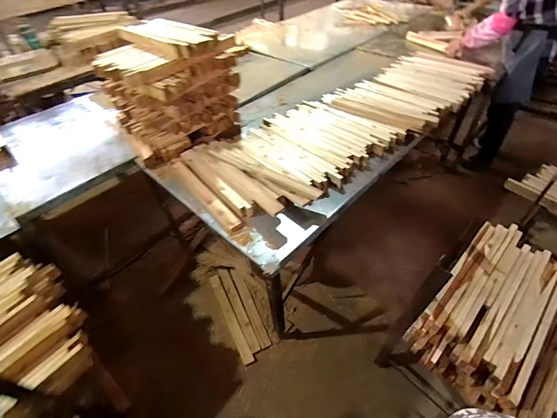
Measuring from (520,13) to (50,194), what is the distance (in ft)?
8.61

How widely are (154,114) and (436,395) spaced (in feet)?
5.53

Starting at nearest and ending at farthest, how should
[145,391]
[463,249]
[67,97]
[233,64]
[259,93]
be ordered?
[463,249] < [145,391] < [233,64] < [259,93] < [67,97]

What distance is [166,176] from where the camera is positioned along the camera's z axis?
131.1cm

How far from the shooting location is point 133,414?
1182 millimetres

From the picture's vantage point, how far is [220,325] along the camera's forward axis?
1462mm

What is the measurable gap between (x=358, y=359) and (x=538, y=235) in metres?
1.34

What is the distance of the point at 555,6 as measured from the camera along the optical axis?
1.71 metres

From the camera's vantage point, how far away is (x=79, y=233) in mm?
1889

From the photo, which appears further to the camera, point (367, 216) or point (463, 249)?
point (367, 216)

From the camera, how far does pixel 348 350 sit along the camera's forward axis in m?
1.33

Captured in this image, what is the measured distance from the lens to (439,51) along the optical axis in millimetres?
2036

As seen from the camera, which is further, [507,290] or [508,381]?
[507,290]

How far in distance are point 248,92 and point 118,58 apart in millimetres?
1295

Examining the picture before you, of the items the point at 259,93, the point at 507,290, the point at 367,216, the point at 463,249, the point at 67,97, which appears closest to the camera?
the point at 507,290

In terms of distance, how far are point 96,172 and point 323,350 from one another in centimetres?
128.2

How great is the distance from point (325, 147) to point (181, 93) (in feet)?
2.11

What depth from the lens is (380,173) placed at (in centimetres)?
128.7

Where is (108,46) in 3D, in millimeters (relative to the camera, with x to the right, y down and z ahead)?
(-1268, -1209, 2215)

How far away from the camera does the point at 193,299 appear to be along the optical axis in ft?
4.90

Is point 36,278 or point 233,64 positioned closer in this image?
point 36,278

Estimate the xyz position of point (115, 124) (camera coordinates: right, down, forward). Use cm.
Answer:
(-89.9, -46.6, 164.5)

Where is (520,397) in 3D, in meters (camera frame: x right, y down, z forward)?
(0.573, 0.448, 0.706)
